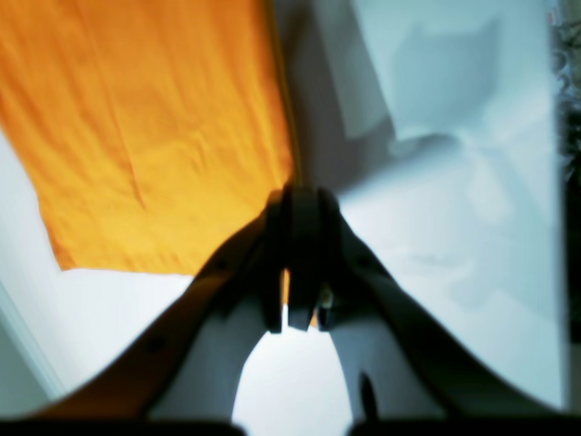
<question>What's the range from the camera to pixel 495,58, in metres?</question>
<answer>0.142</answer>
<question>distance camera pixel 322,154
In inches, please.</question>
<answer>8.0</answer>
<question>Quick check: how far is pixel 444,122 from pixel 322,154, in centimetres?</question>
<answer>7.0</answer>
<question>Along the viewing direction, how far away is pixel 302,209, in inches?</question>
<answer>3.9</answer>
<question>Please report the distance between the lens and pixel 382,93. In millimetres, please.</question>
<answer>171</answer>
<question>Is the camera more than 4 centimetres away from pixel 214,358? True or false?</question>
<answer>True.</answer>
